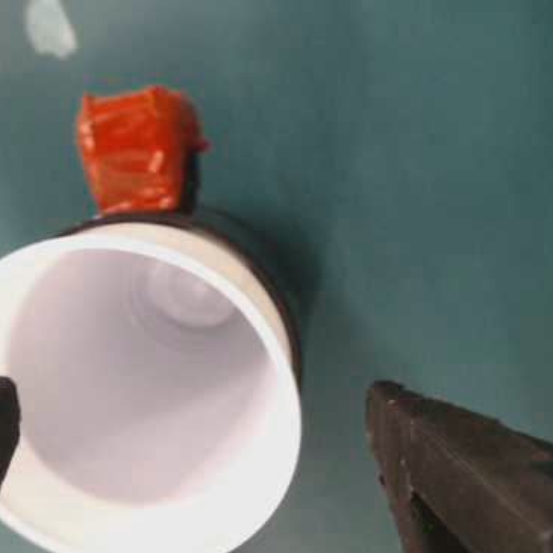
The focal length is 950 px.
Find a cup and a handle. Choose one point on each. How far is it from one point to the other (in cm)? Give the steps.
Cup: pixel (131, 411), depth ≈ 25.2 cm
Handle: pixel (137, 149), depth ≈ 21.2 cm
Difference in the image plane ≈ 5.9 cm
Depth difference = 25.2 - 21.2 = 4.0 cm
Total distance = √(difference in the image plane² + depth difference²) = √(5.9² + 4.0²) = 7.1 cm
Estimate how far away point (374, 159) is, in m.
0.27
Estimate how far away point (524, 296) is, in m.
0.27
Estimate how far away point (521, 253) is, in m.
0.27
